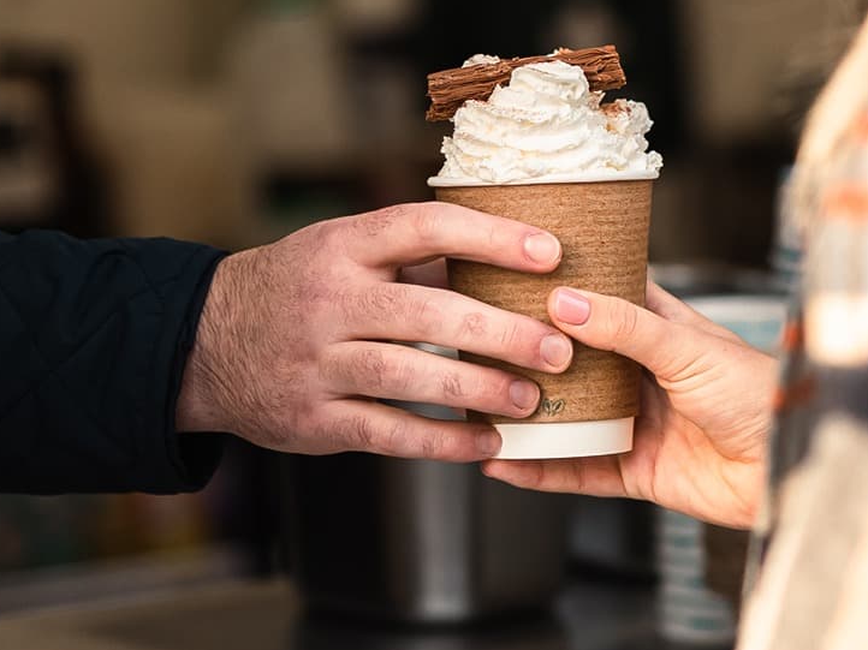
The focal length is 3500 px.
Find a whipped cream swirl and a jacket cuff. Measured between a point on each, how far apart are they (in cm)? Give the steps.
Whipped cream swirl: at (546, 133), depth ≈ 127.9 cm
Jacket cuff: at (179, 443), depth ≈ 138.7 cm
Difference across the image ≈ 18.1 cm
Depth difference = 138.7 - 127.9 = 10.8 cm
Straight-line distance = √(difference across the image² + depth difference²) = √(18.1² + 10.8²) = 21.1 cm
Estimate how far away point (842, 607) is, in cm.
91.0
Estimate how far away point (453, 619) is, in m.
1.610
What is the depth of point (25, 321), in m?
1.364
